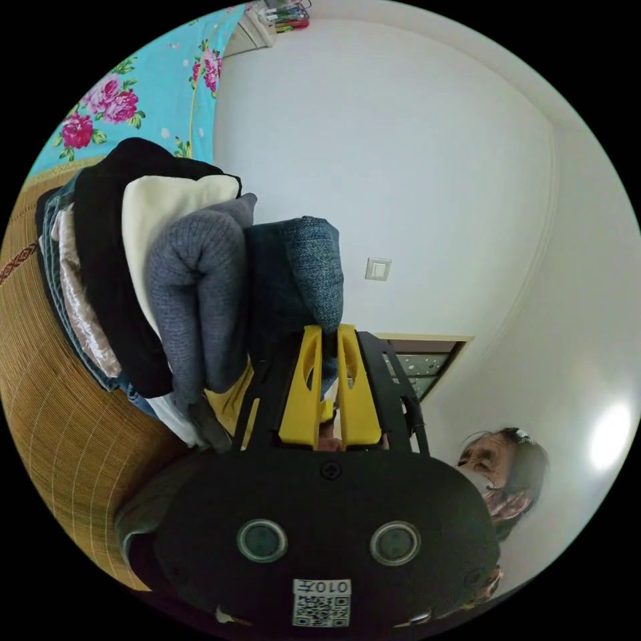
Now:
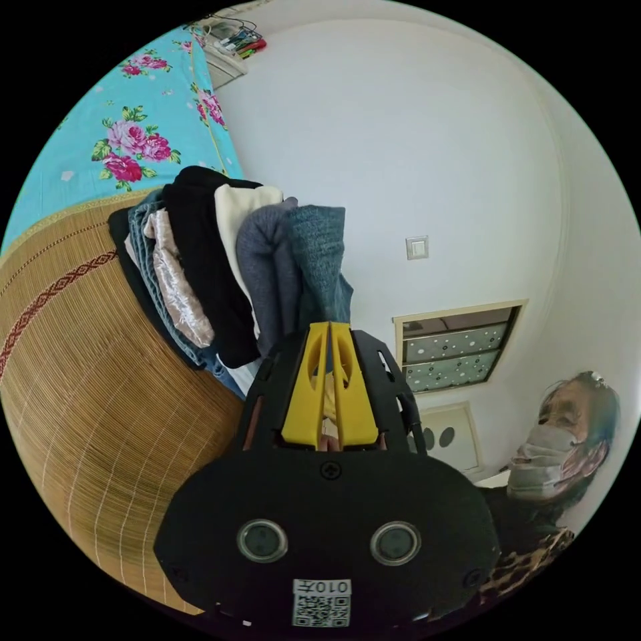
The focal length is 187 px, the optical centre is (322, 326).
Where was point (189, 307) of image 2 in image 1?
[93, 335]
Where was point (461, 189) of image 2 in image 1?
[439, 224]
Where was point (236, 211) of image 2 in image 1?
[151, 217]
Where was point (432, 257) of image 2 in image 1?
[390, 280]
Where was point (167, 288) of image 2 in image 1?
[72, 306]
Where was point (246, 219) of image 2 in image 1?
[162, 232]
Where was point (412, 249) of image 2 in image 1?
[372, 269]
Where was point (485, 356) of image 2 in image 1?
[421, 380]
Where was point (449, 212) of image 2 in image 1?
[419, 243]
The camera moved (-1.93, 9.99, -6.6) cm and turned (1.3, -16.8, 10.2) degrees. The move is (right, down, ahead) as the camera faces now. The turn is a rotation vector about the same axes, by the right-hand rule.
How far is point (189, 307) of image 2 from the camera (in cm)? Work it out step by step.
Match in image 1: (93, 335)
Lens distortion: too large to triangulate
Estimated depth: about 27.7 cm
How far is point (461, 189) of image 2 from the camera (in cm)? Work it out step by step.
Match in image 1: (439, 224)
Lens distortion: too large to triangulate
Estimated depth: about 83.7 cm
